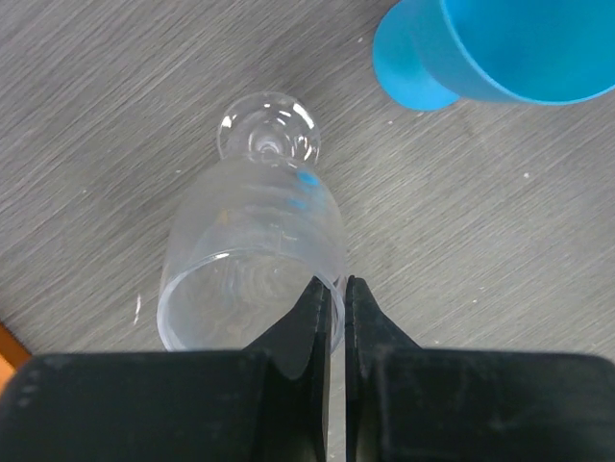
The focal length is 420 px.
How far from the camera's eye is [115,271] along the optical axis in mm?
321

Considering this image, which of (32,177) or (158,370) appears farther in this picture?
(32,177)

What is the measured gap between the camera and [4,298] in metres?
0.330

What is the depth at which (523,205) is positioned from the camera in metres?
0.296

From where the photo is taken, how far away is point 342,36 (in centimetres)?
27.5

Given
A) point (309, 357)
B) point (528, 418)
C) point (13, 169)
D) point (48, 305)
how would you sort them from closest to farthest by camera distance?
point (528, 418), point (309, 357), point (13, 169), point (48, 305)

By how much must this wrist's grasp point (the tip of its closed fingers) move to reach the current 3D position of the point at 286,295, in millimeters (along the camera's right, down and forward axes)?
(-18, 6, 15)

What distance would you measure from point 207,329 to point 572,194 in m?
0.279

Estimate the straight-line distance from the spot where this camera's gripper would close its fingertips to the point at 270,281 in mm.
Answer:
27

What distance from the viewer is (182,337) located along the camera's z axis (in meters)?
0.146

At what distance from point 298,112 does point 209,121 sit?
0.201 ft

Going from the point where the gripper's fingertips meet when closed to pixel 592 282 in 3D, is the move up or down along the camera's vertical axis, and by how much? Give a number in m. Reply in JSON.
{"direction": "down", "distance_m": 0.022}

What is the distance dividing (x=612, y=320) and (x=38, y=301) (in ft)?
1.479

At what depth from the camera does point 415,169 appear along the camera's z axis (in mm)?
293

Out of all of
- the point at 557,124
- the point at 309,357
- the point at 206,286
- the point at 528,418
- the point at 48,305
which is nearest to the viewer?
the point at 528,418

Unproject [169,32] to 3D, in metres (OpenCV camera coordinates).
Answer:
(-0.090, -0.130, 0.280)

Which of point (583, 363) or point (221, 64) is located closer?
point (583, 363)

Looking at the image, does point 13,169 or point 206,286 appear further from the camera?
point 13,169

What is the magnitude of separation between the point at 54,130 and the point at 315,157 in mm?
180

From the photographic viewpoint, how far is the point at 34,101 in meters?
0.294

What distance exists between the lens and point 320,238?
5.96 inches

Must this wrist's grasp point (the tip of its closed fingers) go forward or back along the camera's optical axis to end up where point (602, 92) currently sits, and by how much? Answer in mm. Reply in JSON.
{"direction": "back", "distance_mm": 24}

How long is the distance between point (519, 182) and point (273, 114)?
0.604 ft

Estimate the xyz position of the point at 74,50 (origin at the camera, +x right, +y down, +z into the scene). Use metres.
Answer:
(-0.152, -0.119, 0.285)

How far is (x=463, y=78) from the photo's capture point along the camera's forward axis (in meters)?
0.140

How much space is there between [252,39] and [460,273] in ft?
0.735

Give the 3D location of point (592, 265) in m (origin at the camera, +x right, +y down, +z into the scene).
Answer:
(0.223, 0.027, 0.304)
